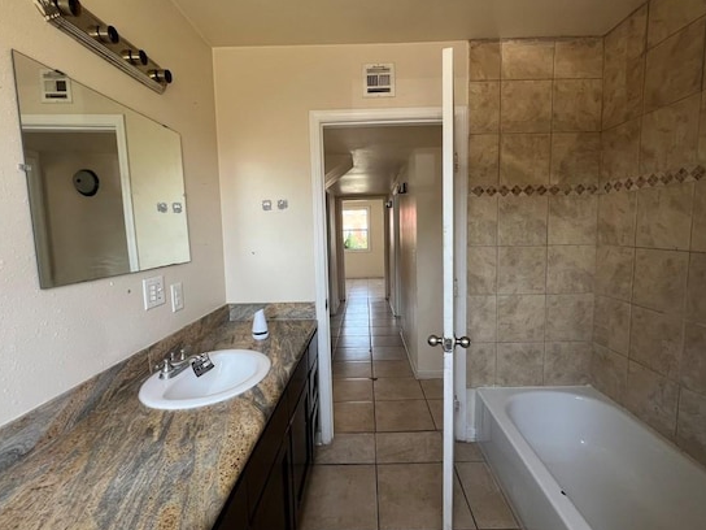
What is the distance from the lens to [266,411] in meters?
1.06

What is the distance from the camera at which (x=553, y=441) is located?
1.99 meters

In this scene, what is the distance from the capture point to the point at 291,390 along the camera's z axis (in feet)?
4.70

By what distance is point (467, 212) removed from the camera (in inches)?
78.6

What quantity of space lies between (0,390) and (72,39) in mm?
1017

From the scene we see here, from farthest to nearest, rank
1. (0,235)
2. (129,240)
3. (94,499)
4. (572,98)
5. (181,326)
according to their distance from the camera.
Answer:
1. (572,98)
2. (181,326)
3. (129,240)
4. (0,235)
5. (94,499)

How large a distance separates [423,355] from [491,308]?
127 cm

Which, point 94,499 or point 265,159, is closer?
point 94,499

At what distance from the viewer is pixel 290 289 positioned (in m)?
2.13

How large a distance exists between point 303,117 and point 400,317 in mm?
3611

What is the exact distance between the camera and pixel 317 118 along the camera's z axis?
6.49 ft

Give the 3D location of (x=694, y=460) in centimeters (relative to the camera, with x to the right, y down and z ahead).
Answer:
(151, 86, 141)

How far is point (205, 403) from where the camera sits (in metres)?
1.08

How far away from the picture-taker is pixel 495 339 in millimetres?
2094

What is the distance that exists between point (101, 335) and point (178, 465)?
57 cm

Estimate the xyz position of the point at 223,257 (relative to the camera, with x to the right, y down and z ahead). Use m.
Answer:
(-0.79, -0.04, 2.11)

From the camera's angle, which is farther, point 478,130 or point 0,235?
point 478,130

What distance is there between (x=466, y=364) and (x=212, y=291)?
5.25 ft

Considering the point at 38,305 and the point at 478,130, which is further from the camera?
the point at 478,130

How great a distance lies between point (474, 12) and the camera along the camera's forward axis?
1657 mm

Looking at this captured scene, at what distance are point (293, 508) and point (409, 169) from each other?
9.99 feet

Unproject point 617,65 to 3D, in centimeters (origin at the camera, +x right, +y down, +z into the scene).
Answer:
(144, -108, 177)

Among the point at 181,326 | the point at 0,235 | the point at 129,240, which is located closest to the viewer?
the point at 0,235
